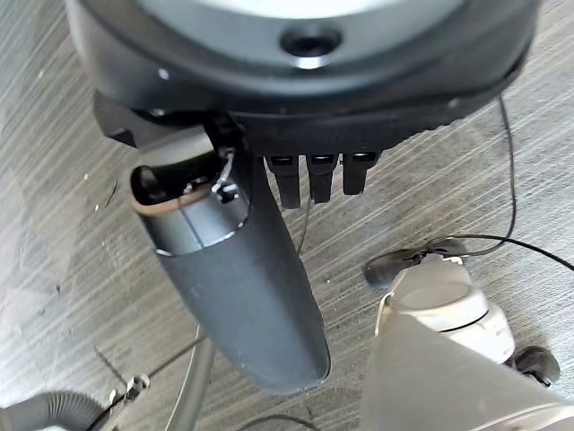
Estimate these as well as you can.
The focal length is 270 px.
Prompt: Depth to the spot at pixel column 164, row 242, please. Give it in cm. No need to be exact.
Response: 7

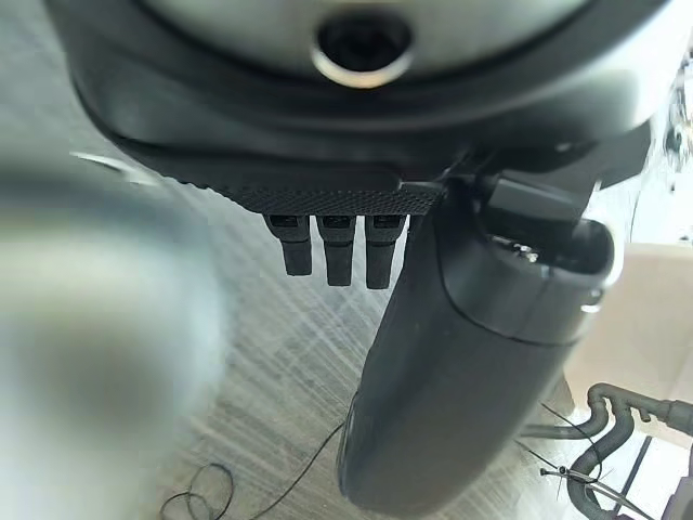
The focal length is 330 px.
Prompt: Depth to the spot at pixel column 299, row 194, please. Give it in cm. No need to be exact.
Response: 8

